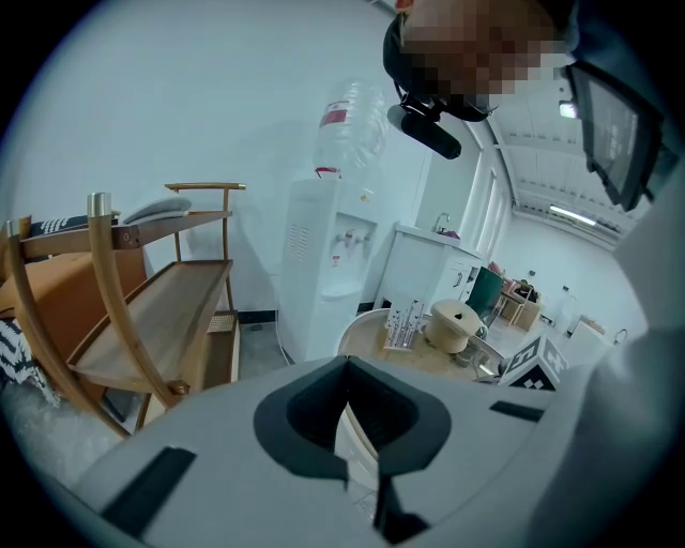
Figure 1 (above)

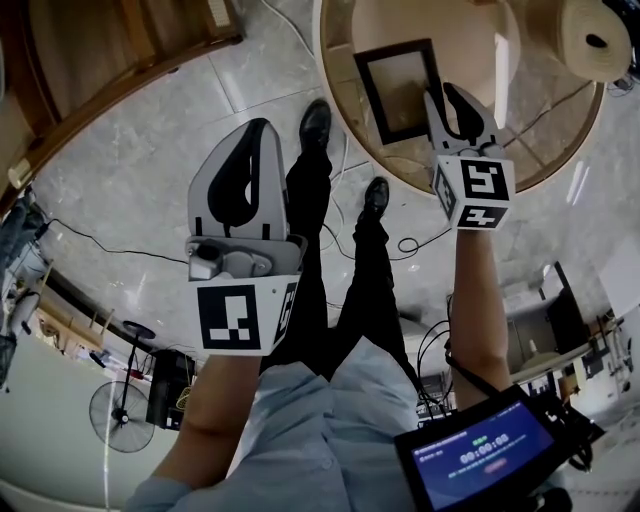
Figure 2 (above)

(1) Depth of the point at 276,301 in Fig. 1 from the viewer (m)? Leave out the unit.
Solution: 0.959
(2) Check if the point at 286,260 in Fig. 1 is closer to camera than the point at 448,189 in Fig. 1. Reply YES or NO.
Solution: YES
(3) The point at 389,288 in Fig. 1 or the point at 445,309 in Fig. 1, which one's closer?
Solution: point at 445,309 in Fig. 1
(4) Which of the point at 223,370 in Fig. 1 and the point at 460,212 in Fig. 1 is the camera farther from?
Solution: point at 460,212 in Fig. 1
